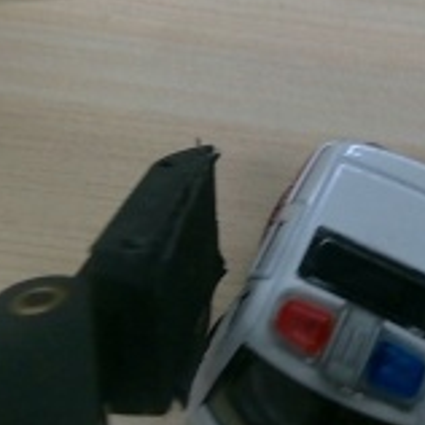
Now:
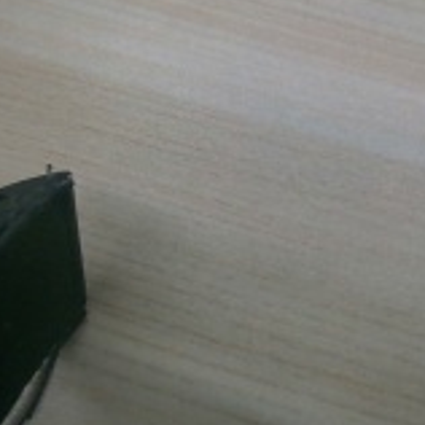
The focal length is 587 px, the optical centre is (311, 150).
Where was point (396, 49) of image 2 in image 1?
[365, 41]
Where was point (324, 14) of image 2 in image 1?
[296, 17]
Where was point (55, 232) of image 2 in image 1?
on the gripper
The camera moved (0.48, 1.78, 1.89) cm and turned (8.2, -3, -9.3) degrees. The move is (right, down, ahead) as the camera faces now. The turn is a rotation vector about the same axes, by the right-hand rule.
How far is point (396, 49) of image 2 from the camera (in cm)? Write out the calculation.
Same point in image 1: (365, 41)
Lens distortion: small
Without the rotation = (365, 41) rotated by (-8.2, 3, 9.3) degrees = (405, 138)
Shift in y = 138 − 49 = 89 px
Pixels from centre = 138 − 150 = -12 px
Depth = (focal length × move down − pixels from centre × move ahead) / shift = (587 × 1.78 − (-12) × 1.89) / 89 = (1044.86 − (-22.68)) / 89 = 1067.54 / 89 = 12.0 cm
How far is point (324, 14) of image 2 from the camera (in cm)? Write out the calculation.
Same point in image 1: (296, 17)
Lens distortion: small
Without the rotation = (296, 17) rotated by (-8.2, 3, 9.3) degrees = (341, 105)
Shift in y = 105 − 14 = 91 px
Pixels from centre = 105 − 150 = -45 px
Depth = (focal length × move down − pixels from centre × move ahead) / shift = (587 × 1.78 − (-45) × 1.89) / 91 = (1044.86 − (-85.05)) / 91 = 1129.91 / 91 = 12.4 cm
